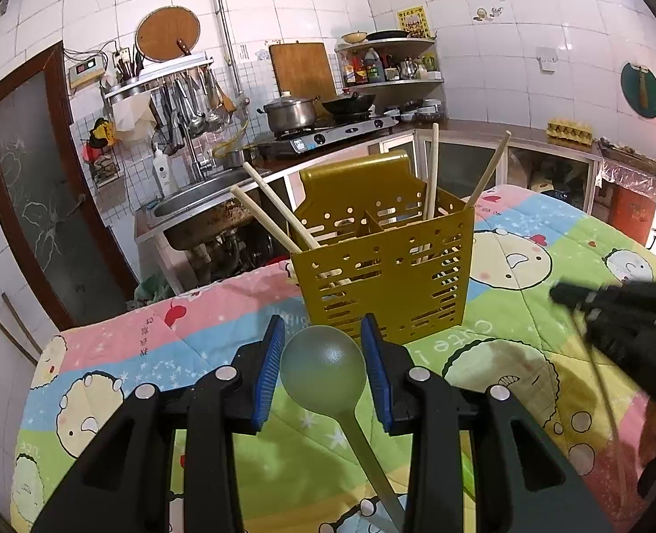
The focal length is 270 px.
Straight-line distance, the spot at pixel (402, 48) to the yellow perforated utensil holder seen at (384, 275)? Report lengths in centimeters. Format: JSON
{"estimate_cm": 212.3}
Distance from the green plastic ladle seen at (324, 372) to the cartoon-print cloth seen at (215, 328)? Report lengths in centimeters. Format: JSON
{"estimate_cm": 25.4}
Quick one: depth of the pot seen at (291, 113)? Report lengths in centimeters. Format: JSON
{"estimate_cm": 114.5}
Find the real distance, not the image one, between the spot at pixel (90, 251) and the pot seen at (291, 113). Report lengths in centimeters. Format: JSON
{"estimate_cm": 128.8}
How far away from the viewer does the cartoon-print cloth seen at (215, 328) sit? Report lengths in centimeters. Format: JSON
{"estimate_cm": 31.6}
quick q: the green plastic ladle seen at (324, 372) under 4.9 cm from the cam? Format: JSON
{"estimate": false}
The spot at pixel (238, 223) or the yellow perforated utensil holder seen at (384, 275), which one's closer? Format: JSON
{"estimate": "yellow perforated utensil holder seen at (384, 275)"}
